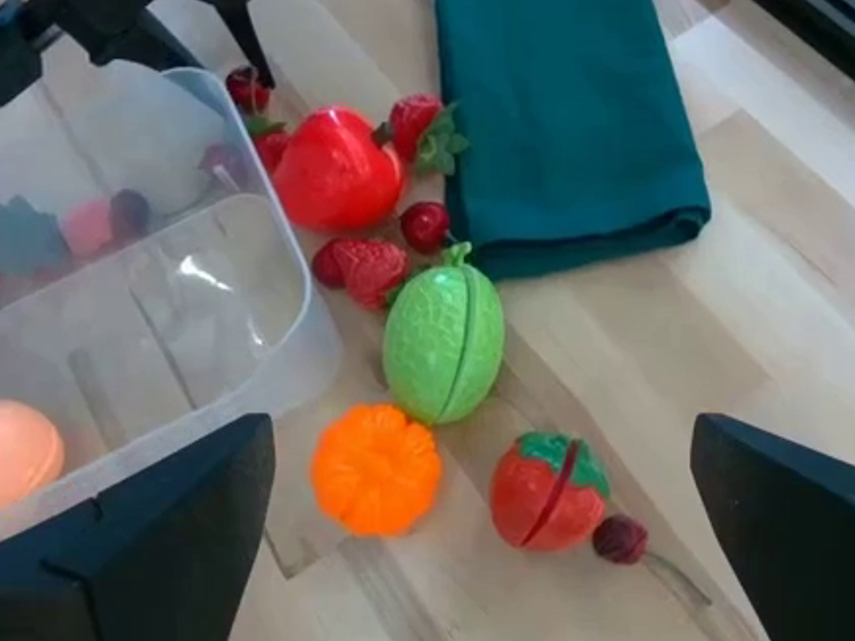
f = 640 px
Q1. Were the strawberry at pixel 372,258 swapped with the big red fruit at pixel 551,488, would the strawberry at pixel 372,258 move toward the left side of the frame?
A1. No.

Q2. If the image were flipped top-to-bottom, would the big red fruit at pixel 551,488 lie to the right or left of the strawberry at pixel 372,258?
A2. Right.

Q3. Printing this photo line by line beginning at the top, would the orange bumpy ball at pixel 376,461 start printing earlier than the strawberry at pixel 372,258?
A3. No.

